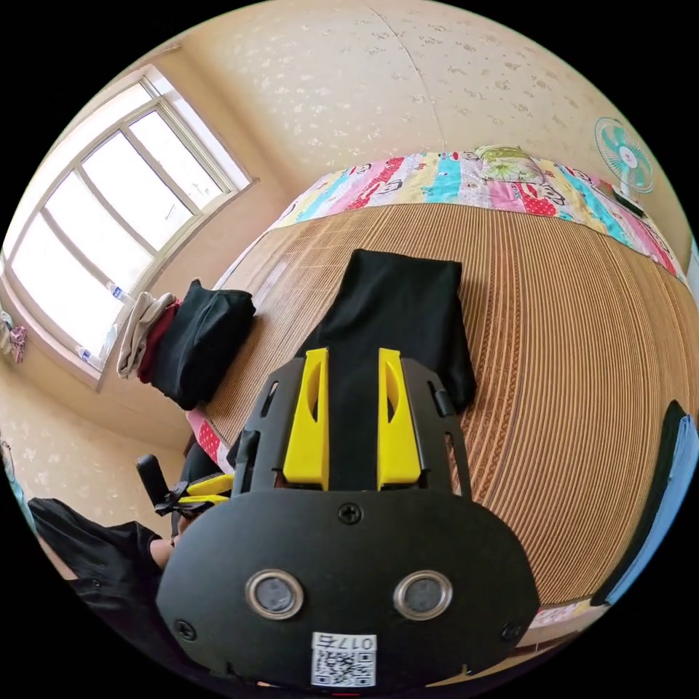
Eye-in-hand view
Operator: What's the camera's distance to the surface at (295, 217)? Give it in cm.
Robot: 101.5 cm
Operator: In this picture, how far from the camera is the surface at (429, 308)? Give it in cm.
Robot: 36.2 cm
Operator: Compute the depth of the surface at (212, 266) in camera coordinates. Give it in cm.
Robot: 131.2 cm
Operator: What is the depth value of the surface at (221, 261)? Give it in cm.
Robot: 135.2 cm
Operator: depth from camera for the surface at (250, 269)
Give it in cm.
Robot: 88.1 cm
Operator: If I'm looking through this camera, how far away is the surface at (246, 236)? Give it in cm.
Robot: 144.1 cm
Operator: What distance is there between the surface at (221, 261) and the surface at (481, 226)? Give it in cm.
Robot: 172.4 cm
